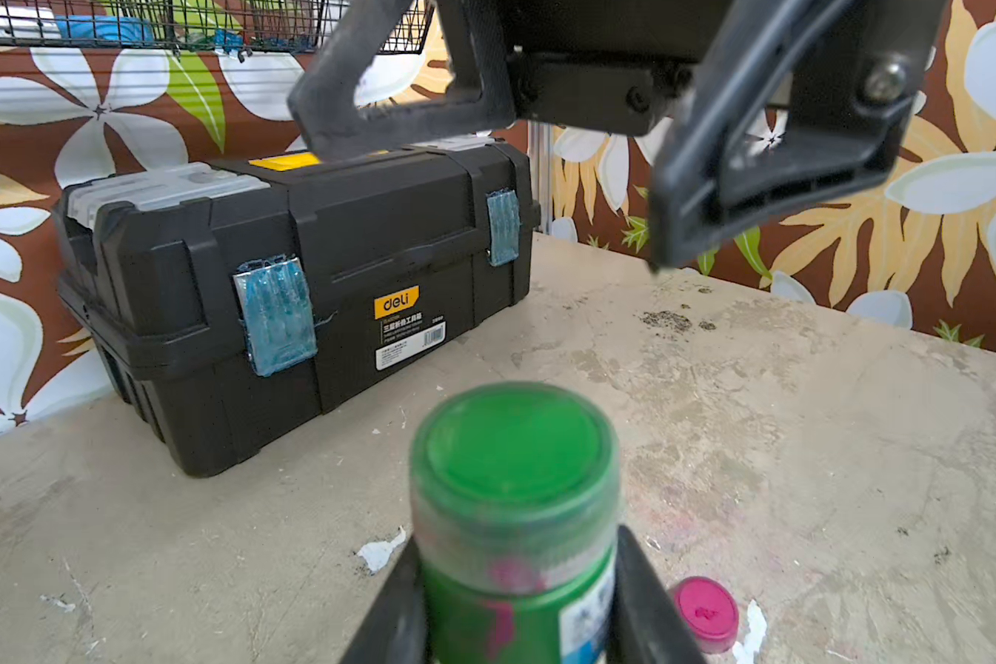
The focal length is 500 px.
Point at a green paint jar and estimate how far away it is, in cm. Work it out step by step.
Position in the image: (514, 463)
Edges: (418, 542), (614, 542)
Size in pixels = 614 - 418 = 196 px
Actual size ~ 2.8 cm
Distance = focal length * actual size / size in pixels = 500 * 2.8 / 196 = 7.1 cm
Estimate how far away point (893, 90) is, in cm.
9.4
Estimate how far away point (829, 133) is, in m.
0.10
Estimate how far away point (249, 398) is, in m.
0.36
